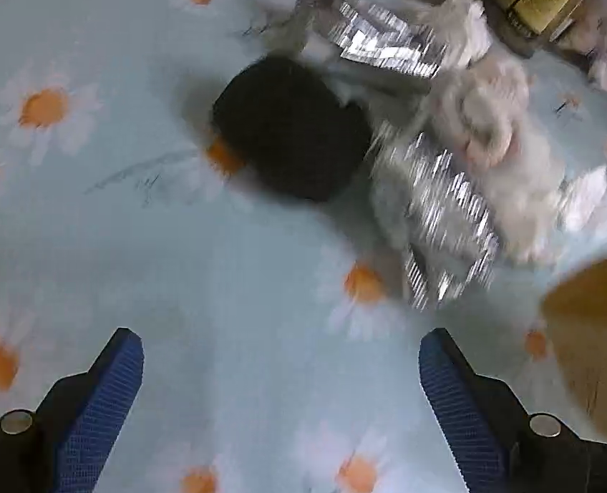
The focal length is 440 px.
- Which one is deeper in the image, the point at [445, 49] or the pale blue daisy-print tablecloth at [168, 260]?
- The point at [445, 49].
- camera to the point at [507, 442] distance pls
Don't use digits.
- Three inches.
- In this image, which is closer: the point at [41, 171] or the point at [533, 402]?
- The point at [41, 171].
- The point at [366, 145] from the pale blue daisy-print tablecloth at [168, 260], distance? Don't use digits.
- Four inches.
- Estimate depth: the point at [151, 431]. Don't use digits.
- Seven inches.
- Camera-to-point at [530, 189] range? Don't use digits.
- Nine inches.
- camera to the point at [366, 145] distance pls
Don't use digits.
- Eight inches.
